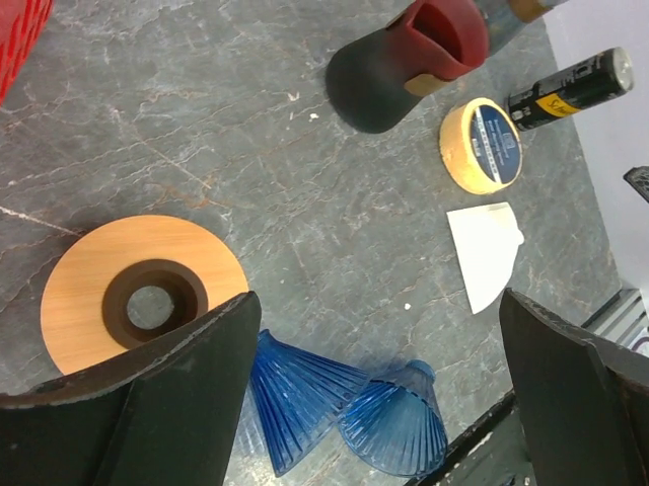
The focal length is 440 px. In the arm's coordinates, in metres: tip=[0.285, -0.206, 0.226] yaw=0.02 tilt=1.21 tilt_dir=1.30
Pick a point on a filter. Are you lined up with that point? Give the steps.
Filter: pixel (391, 424)
Where the gripper would land, going straight down: (201, 326)
Offset right in the image ≈ 0.154 m
Offset up in the image ≈ -0.079 m
Image right, in the arm's axes = (cos(yaw), sin(yaw)) = (cos(0.02), sin(0.02)) = (1.000, 0.020)
Image up, in the arm's axes = (-sin(yaw), cos(yaw)) = (-0.020, 1.000)
Move = offset right × image right + offset up × image up = 0.154 × (1.000, 0.020) + (-0.079) × (-0.020, 1.000) = (0.156, -0.076) m
New position = tip + move = (0.285, -0.206) + (0.156, -0.076) = (0.441, -0.282) m
Length of the move = √(0.156² + (-0.076)²) = 0.174 m
Lined up (within 0.02 m)? 0.174 ≥ 0.02, so no
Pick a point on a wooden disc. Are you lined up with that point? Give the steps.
Wooden disc: pixel (140, 252)
Where the gripper would land, going straight down: (201, 326)
Offset right in the image ≈ -0.049 m
Offset up in the image ≈ 0.043 m
Image right, in the arm's axes = (cos(yaw), sin(yaw)) = (cos(0.02), sin(0.02)) = (1.000, 0.020)
Image up, in the arm's axes = (-sin(yaw), cos(yaw)) = (-0.020, 1.000)
Move = offset right × image right + offset up × image up = -0.049 × (1.000, 0.020) + 0.043 × (-0.020, 1.000) = (-0.050, 0.042) m
New position = tip + move = (0.285, -0.206) + (-0.050, 0.042) = (0.235, -0.164) m
Length of the move = √((-0.050)² + 0.042²) = 0.065 m
Lined up (within 0.02 m)? 0.065 ≥ 0.02, so no
